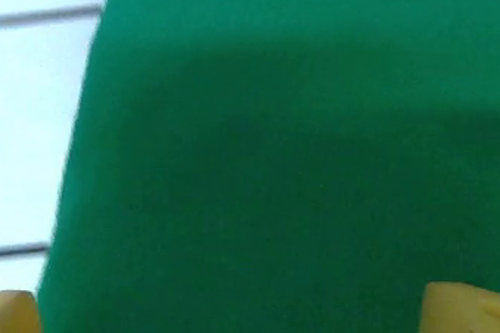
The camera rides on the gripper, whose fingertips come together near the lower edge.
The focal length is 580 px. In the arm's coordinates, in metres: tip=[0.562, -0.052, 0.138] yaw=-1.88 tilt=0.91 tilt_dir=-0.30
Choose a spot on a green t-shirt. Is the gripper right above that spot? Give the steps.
Green t-shirt: pixel (363, 83)
Spot straight below the gripper: (229, 330)
Error right in the picture ~ 0.032 m
Error up in the picture ~ 0.051 m
Picture right, in the arm's axes = (cos(yaw), sin(yaw)) = (cos(-1.88), sin(-1.88)) = (-0.304, -0.953)
Picture up, in the arm's axes = (-sin(yaw), cos(yaw)) = (0.953, -0.304)
Move = error right * picture right + error up * picture up = 0.032 * (-0.304, -0.953) + 0.051 * (0.953, -0.304) = (0.039, -0.046) m
New position = tip + move = (0.562, -0.052) + (0.039, -0.046) = (0.601, -0.098) m
Distance to move = sqrt(0.039**2 + (-0.046)**2) = 0.060 m
Lined up (within 0.02 m)? 0.060 >= 0.02, so no
